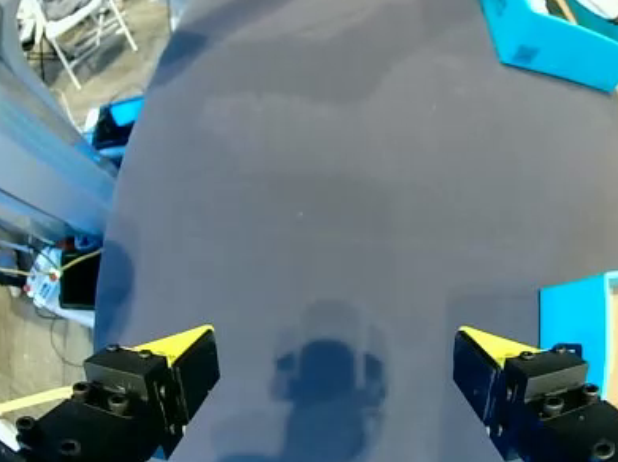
[request] Figure out whether the spot at 64,263 or the spot at 446,423 is nearer the camera.
[reply] the spot at 446,423
[request] camera to the spot at 338,252 distance pls
[reply] 17 inches
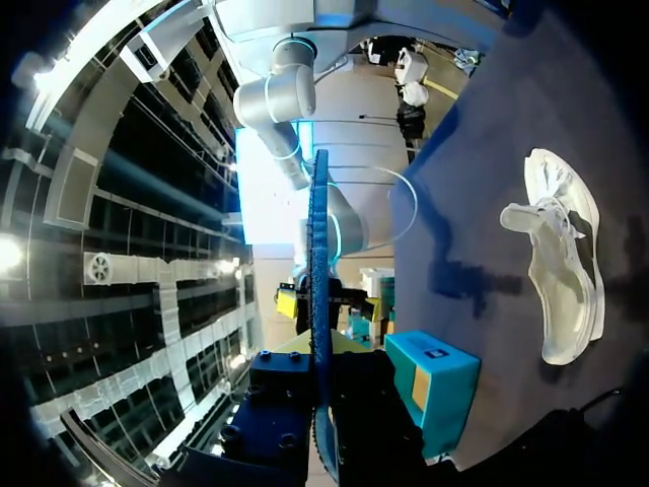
[request] Figure out whether the spot at 143,314 or the spot at 206,172 is nearer the camera.
[reply] the spot at 143,314
[request] camera to the spot at 169,213 distance pls
[reply] 143 inches
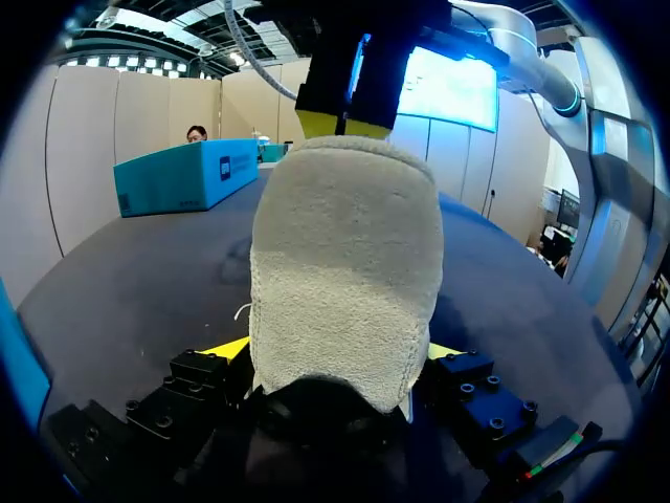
[request] Figure out whether the spot at 302,161 or the spot at 300,131 is nearer the camera.
[reply] the spot at 302,161
[request] camera to the spot at 240,210 distance pls
[reply] 15 inches
